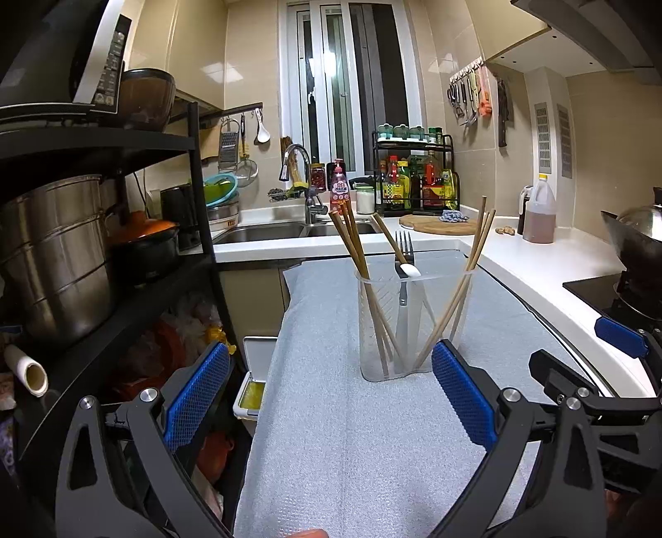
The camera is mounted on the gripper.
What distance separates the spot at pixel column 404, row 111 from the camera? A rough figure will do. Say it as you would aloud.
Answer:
One hundred nineteen centimetres
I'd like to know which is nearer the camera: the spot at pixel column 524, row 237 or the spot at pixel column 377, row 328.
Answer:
The spot at pixel column 377, row 328
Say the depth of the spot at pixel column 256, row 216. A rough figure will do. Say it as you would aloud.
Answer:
One hundred thirty-one centimetres
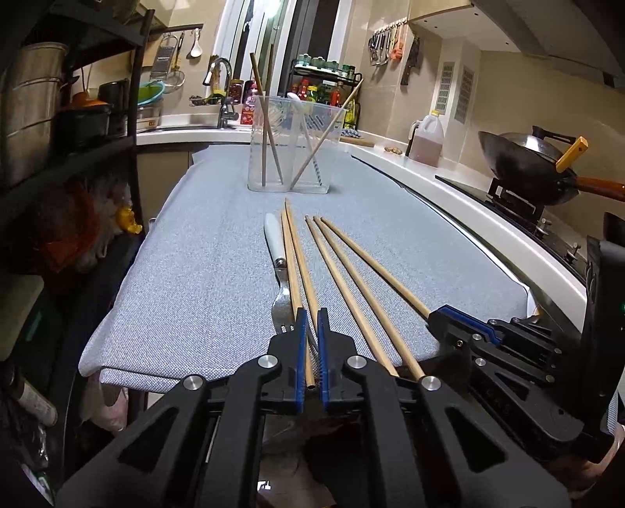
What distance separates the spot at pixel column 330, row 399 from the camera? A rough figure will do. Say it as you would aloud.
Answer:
Seven centimetres
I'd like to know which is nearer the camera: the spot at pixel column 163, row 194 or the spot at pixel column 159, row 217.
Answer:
The spot at pixel column 159, row 217
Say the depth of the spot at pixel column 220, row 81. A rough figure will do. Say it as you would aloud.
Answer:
One hundred two centimetres
